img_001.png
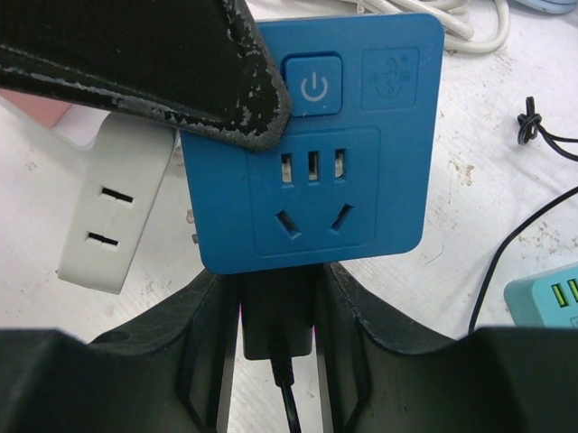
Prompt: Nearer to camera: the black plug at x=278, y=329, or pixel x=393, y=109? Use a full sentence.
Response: Measured from the camera, the closer of the black plug at x=278, y=329 and pixel x=393, y=109 is pixel x=393, y=109.

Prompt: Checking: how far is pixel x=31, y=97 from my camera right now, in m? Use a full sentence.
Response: The picture puts pixel x=31, y=97 at a depth of 0.236 m.

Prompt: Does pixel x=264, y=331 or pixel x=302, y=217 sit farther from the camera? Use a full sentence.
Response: Measured from the camera, the farther of pixel x=264, y=331 and pixel x=302, y=217 is pixel x=264, y=331.

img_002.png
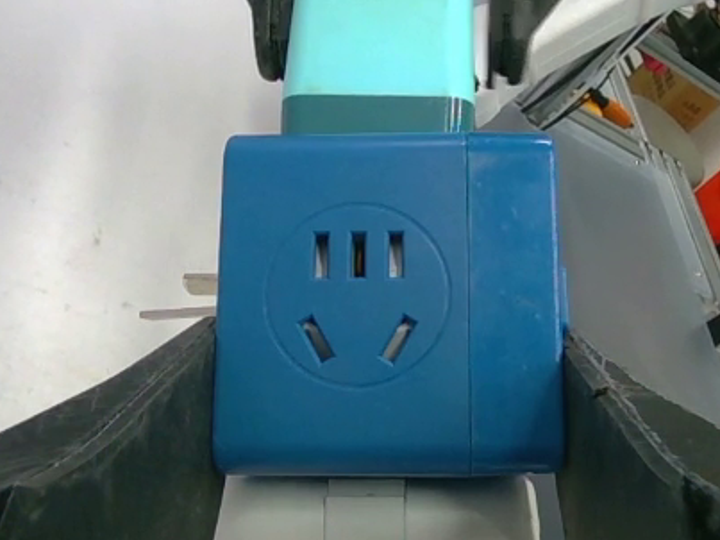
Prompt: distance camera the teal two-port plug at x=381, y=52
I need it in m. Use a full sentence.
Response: The camera is separated from the teal two-port plug at x=381, y=52 by 0.163 m.

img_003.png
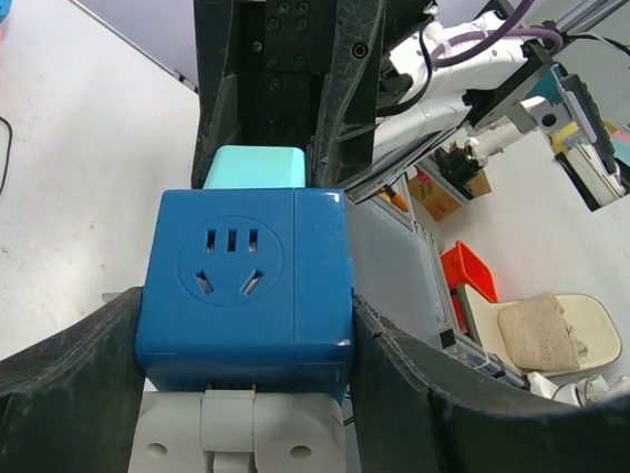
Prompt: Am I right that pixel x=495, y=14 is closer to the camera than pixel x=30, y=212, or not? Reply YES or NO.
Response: NO

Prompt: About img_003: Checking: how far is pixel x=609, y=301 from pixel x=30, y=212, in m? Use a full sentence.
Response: Between pixel x=609, y=301 and pixel x=30, y=212, the distance is 2.442 m.

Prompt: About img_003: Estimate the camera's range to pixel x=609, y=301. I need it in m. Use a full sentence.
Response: Pixel x=609, y=301 appears at a camera distance of 2.262 m.

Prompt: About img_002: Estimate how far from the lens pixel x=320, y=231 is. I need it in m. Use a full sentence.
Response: From the lens, pixel x=320, y=231 is about 0.137 m away.

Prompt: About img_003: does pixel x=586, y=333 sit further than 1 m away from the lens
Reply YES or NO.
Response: YES

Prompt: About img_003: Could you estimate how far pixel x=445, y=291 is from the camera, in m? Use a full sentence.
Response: In camera coordinates, pixel x=445, y=291 has a depth of 1.016 m.

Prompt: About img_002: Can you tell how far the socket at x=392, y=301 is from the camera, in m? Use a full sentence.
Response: As far as I can tell, the socket at x=392, y=301 is 0.134 m from the camera.

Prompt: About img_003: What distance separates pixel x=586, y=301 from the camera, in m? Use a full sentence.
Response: Seen from the camera, pixel x=586, y=301 lies at a depth of 2.216 m.

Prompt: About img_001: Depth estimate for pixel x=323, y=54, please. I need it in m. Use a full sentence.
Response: The z-distance from the camera to pixel x=323, y=54 is 0.082 m.

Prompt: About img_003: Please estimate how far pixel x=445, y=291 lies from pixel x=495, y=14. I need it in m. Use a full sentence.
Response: The distance of pixel x=445, y=291 from pixel x=495, y=14 is about 0.612 m.

